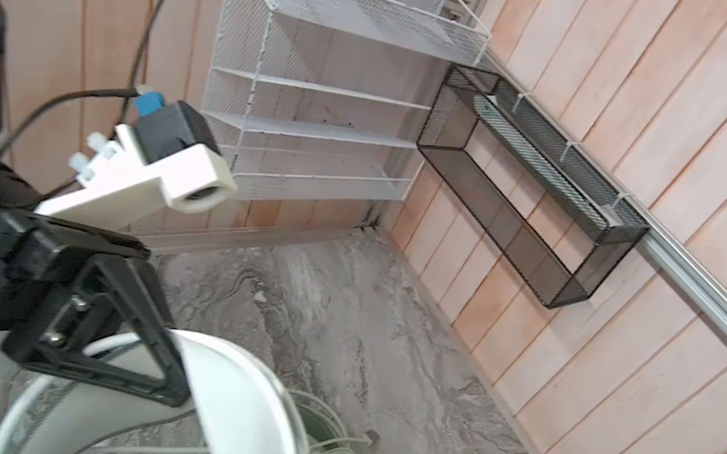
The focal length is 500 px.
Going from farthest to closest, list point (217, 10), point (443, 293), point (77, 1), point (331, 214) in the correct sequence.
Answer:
point (331, 214) → point (443, 293) → point (217, 10) → point (77, 1)

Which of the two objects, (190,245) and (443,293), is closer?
(190,245)

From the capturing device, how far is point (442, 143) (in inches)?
32.54

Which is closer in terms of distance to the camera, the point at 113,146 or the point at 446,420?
the point at 113,146

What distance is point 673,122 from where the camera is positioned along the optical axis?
2.039 ft

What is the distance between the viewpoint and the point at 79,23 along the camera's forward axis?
25.99 inches

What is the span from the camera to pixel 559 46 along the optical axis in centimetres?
75.5

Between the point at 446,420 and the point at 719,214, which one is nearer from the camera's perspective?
the point at 719,214

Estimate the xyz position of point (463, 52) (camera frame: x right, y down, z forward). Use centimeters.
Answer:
(15.2, -23.8, 75.9)

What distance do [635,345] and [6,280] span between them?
698 mm

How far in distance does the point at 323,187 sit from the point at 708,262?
0.560m

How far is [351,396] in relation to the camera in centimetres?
71.8

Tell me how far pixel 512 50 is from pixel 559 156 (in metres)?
0.216

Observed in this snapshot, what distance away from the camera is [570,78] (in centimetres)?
74.1

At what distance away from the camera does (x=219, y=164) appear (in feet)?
0.961

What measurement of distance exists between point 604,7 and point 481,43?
0.600 feet

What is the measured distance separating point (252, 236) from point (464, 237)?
1.254 ft

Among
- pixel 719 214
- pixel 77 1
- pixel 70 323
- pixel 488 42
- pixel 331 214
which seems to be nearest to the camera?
pixel 70 323

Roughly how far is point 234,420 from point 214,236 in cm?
69.8

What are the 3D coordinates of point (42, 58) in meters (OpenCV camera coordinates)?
(-0.359, -0.174, 0.668)

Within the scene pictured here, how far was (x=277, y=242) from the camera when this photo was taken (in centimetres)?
91.7

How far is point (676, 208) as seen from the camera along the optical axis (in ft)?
2.024

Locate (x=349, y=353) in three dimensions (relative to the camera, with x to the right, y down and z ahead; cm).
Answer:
(-2.0, 18.8, 77.6)
